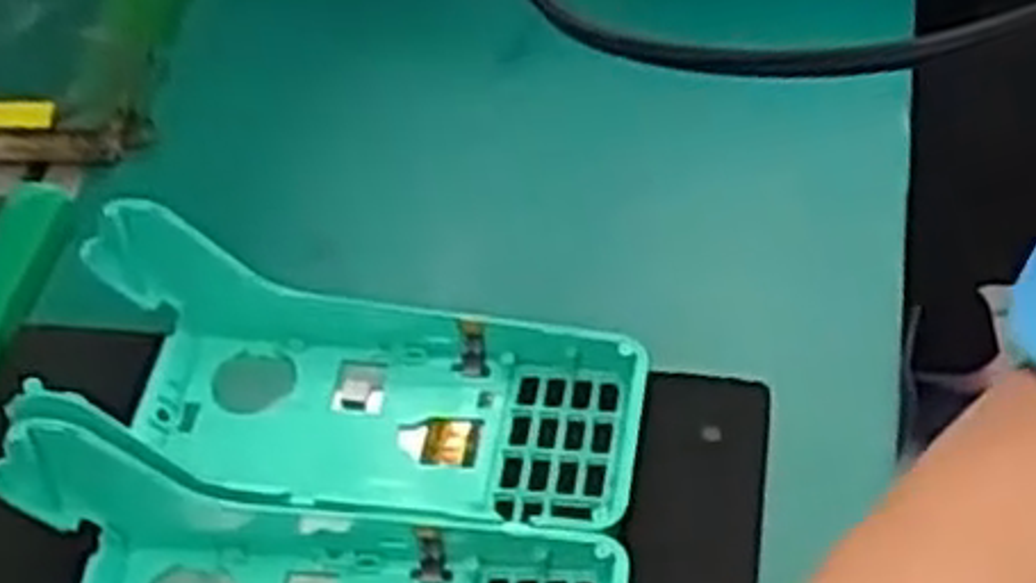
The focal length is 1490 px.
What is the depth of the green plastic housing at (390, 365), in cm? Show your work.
Opposite edges: (82, 261), (640, 422)
Real size ≈ 17.3 cm
Apparent size = sqrt((640 - 82)^2 + (422 - 261)^2) = 581 px
Distance = focal length * real size / apparent size = 1490 * 17.3 / 581 = 44.4 cm
